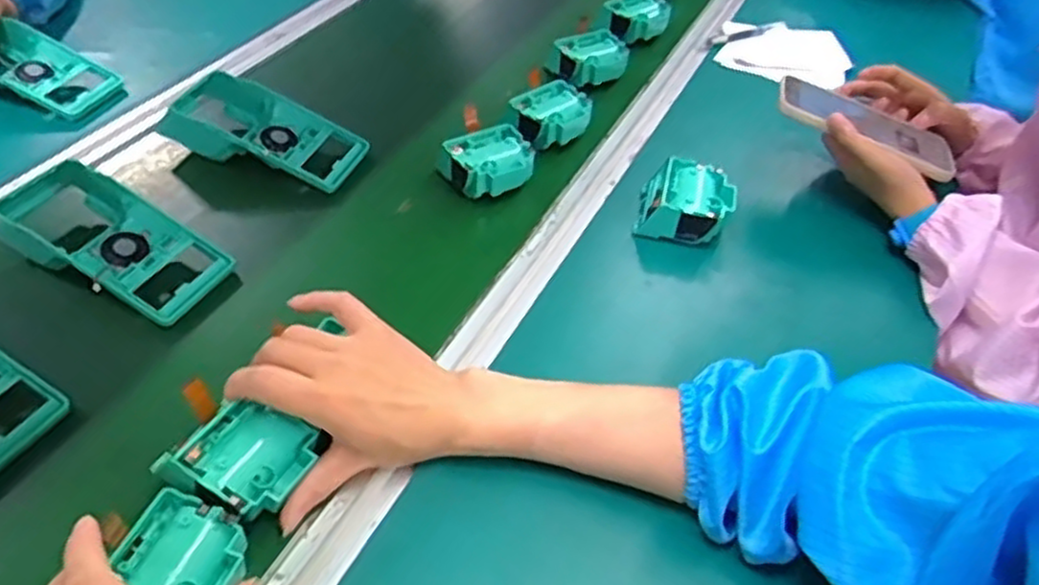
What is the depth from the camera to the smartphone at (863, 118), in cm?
69.8
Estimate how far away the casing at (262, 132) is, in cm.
74.4
